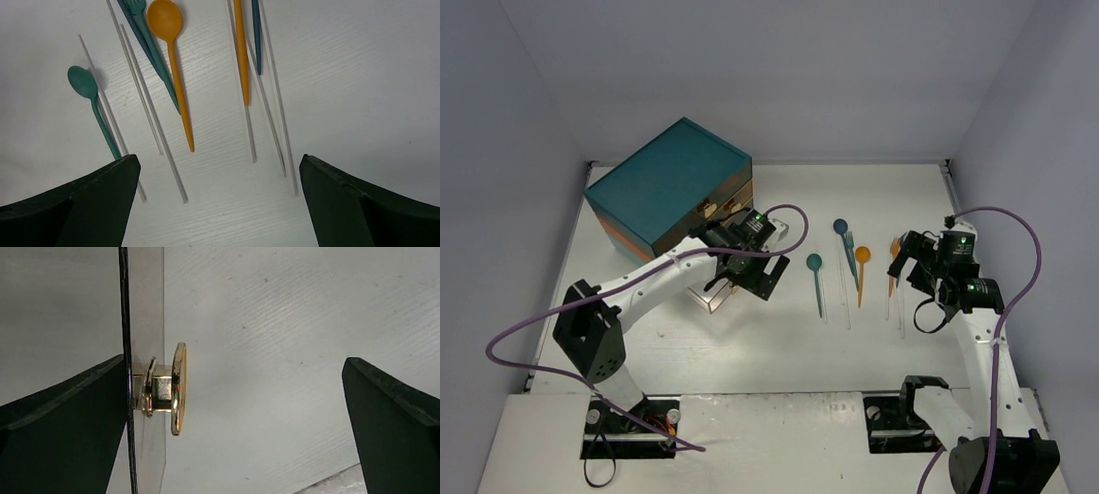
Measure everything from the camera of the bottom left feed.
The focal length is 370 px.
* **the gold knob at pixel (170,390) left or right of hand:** Left.
